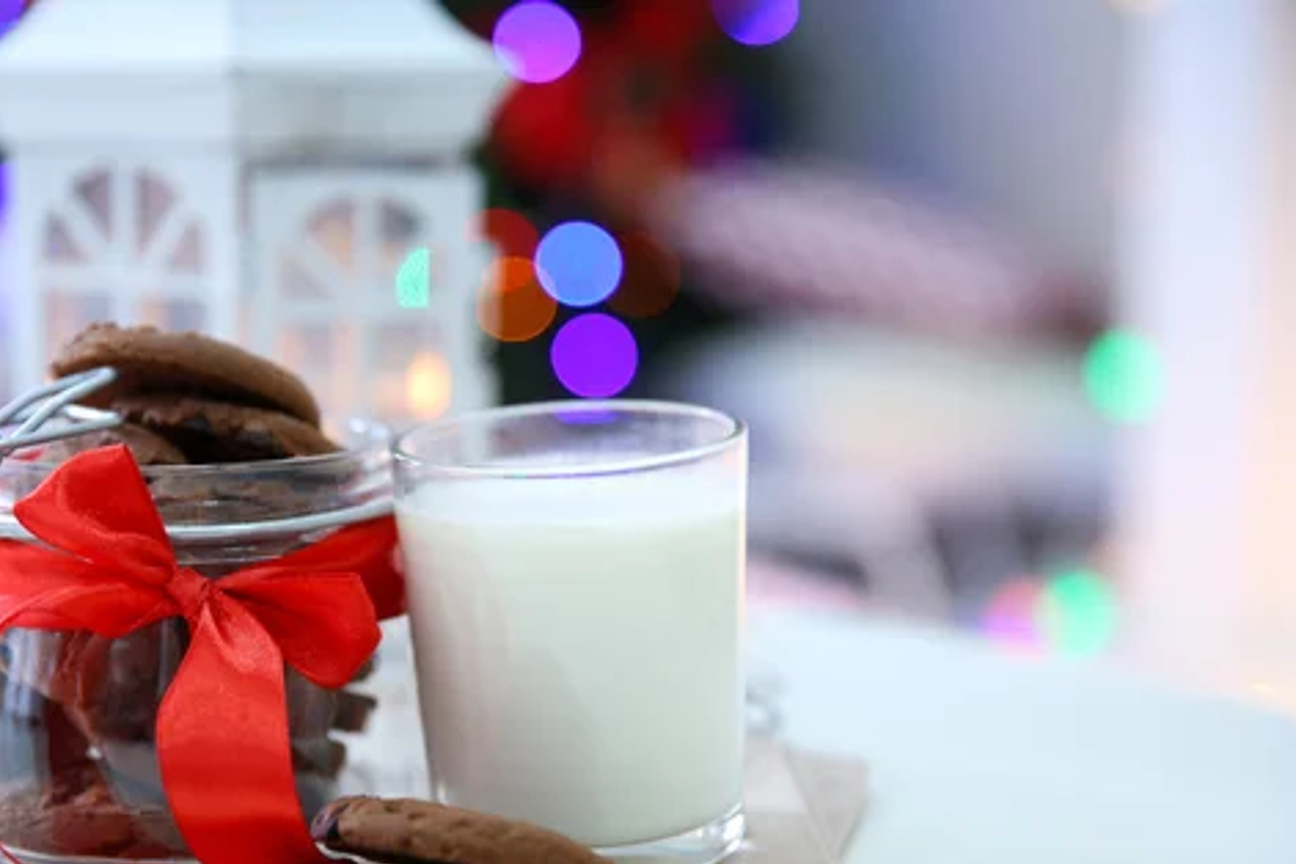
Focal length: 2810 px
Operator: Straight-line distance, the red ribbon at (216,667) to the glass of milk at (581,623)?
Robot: 8.1 cm
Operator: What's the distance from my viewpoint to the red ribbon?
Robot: 61.6 cm
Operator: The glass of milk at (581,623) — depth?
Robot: 62.2 cm
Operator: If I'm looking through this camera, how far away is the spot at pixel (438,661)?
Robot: 64.4 cm
